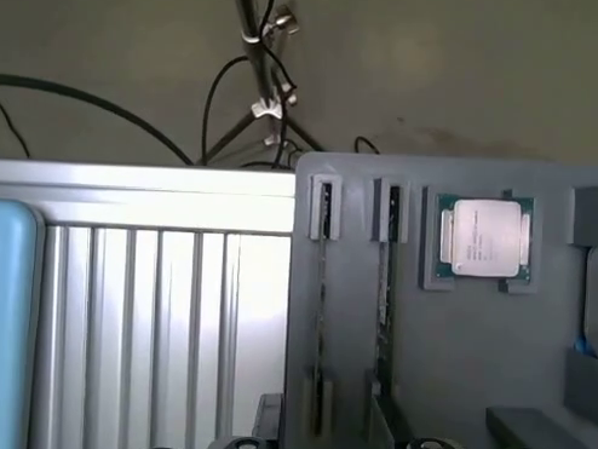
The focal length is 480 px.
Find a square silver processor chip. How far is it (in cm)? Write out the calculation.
Pixel: (486, 232)
Opposite edges: (441, 236), (530, 239)
Apparent size = sqrt((530 - 441)**2 + (239 - 236)**2) = 89 px
True size ~ 4.9 cm
Distance = focal length * true size / apparent size = 480 * 4.9 / 89 = 26.4 cm
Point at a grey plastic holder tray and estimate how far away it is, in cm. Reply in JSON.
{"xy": [482, 344], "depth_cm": 27.5}
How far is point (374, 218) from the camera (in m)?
0.267
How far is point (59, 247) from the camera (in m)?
0.279
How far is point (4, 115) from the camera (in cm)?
111.4
